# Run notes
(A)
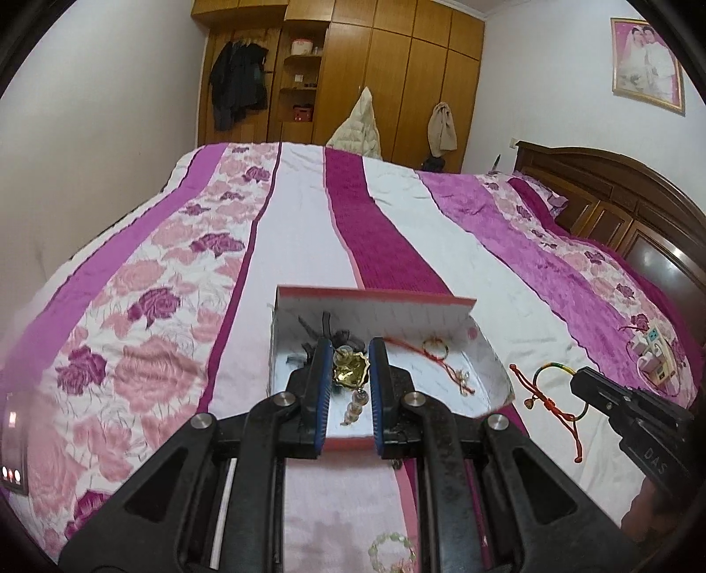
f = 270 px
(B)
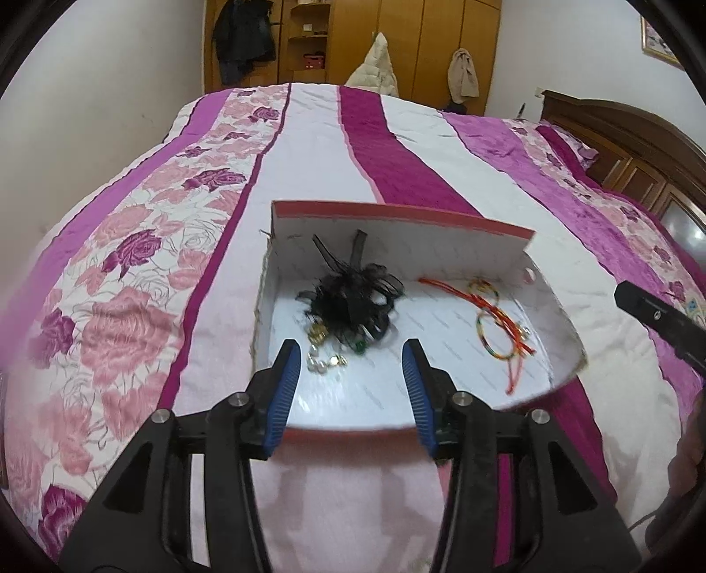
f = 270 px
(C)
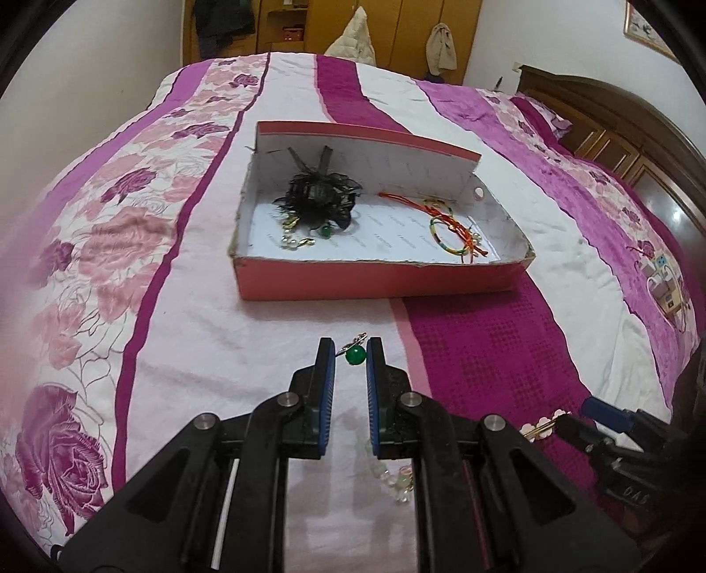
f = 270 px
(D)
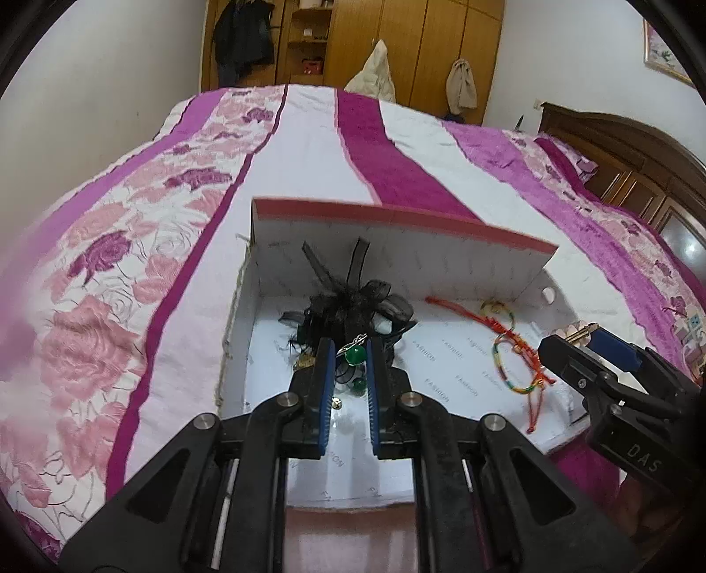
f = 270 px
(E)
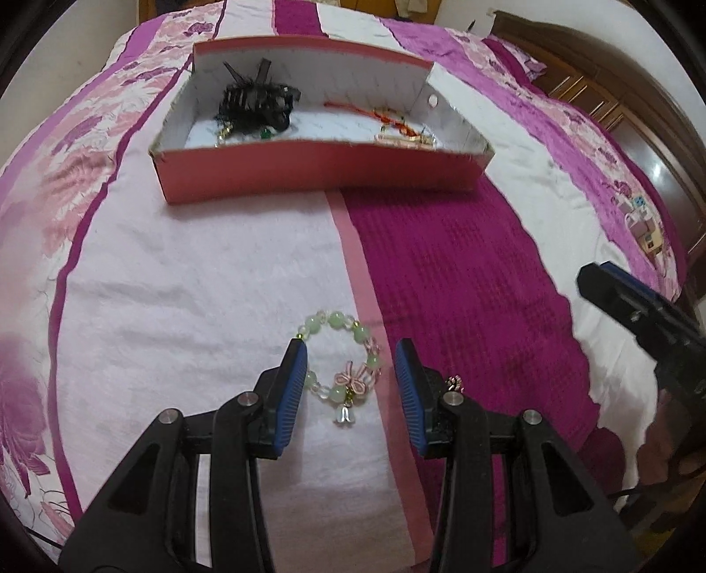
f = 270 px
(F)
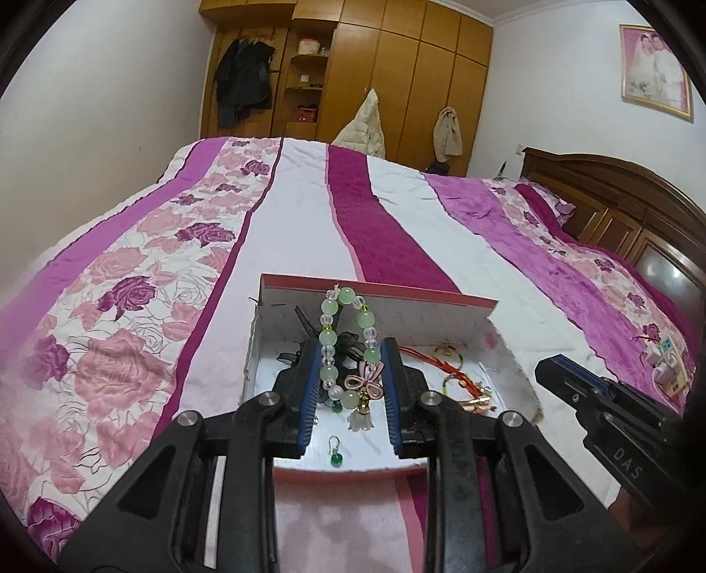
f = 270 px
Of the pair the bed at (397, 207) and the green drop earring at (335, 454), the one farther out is the bed.
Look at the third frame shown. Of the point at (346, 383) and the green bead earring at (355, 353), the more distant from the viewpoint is the point at (346, 383).
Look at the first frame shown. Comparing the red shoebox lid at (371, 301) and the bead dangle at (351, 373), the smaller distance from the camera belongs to the bead dangle.
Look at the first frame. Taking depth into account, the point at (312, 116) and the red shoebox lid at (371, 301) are 101in apart.
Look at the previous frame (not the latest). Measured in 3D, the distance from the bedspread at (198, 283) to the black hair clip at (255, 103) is 7in.
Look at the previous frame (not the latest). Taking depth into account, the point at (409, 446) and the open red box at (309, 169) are 7in apart.
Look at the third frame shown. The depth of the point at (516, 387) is 7in.
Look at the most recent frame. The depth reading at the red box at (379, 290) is 10in.
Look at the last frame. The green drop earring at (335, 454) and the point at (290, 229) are 18in apart.
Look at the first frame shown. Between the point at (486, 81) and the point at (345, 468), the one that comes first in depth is the point at (345, 468).
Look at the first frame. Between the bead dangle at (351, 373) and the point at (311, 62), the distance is 122in.
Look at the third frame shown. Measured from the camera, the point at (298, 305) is 8in away.
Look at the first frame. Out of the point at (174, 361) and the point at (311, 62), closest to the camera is the point at (174, 361).
